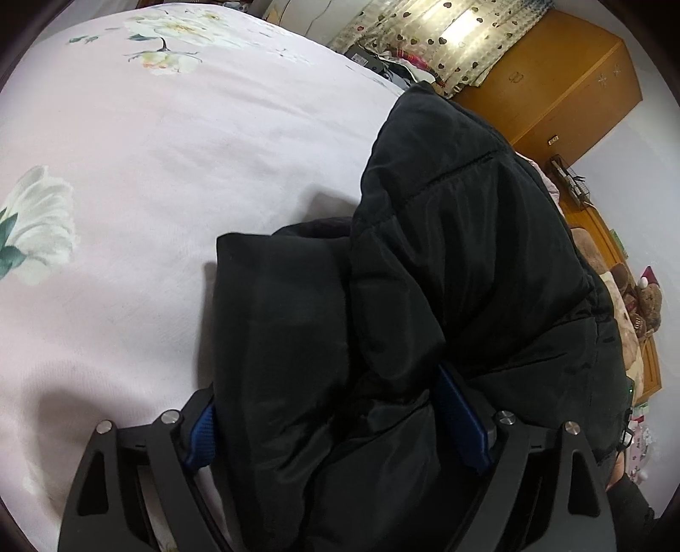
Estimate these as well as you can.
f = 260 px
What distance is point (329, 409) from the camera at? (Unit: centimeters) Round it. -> 8 cm
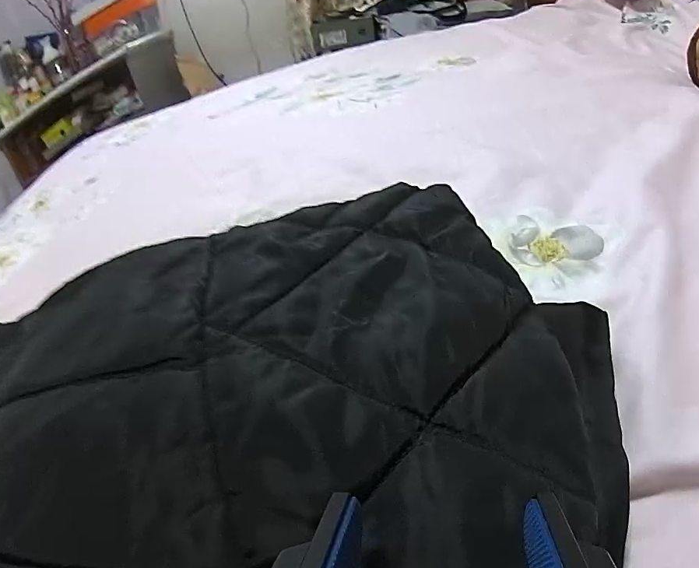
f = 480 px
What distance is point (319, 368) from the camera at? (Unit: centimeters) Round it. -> 18 cm
